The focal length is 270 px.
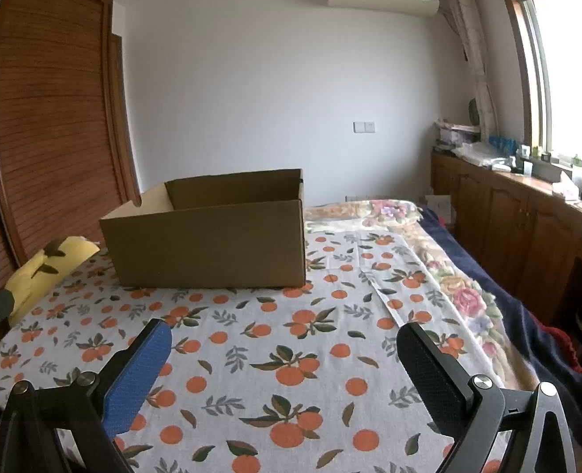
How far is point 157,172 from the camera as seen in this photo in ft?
7.029

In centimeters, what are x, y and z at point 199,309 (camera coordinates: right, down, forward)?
(-12.1, 9.6, 33.6)

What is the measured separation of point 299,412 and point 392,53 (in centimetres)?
235.1

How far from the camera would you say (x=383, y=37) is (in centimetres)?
165.1

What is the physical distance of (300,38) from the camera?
1.693m

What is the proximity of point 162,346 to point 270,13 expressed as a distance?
7.700ft

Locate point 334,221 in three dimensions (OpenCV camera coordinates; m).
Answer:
(0.214, -0.073, 1.313)

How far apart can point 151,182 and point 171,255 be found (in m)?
2.177

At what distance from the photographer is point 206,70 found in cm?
179.8

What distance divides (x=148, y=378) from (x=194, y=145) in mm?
2253

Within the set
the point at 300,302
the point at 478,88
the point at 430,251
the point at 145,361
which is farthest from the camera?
the point at 478,88

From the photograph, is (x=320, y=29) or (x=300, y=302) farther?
(x=320, y=29)

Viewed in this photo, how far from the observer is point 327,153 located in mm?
2070

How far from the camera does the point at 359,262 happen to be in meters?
0.424

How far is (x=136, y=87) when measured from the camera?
1818mm

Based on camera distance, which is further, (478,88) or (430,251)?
(478,88)

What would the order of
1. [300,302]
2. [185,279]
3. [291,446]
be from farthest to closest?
[185,279] > [300,302] > [291,446]

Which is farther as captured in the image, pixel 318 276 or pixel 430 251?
pixel 430 251

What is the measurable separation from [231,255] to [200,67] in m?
2.088

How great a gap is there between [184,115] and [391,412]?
2.308 m

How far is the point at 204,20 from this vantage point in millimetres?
1606

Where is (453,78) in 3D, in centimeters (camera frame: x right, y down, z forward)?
(139.2, -135.6, 172.8)

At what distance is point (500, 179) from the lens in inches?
45.87
